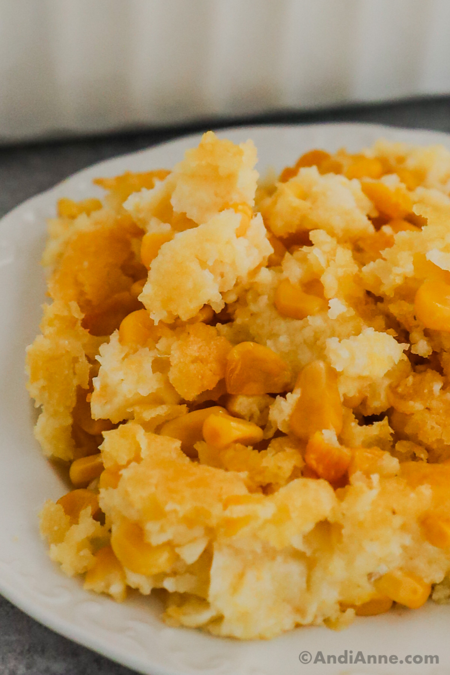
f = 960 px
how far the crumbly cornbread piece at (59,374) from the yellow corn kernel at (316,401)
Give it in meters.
0.039 m
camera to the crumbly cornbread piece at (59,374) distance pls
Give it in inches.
5.5 in
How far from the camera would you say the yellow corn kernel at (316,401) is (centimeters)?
12.8 cm
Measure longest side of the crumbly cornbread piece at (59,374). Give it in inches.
0.9 in
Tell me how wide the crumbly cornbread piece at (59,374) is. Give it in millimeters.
9 mm
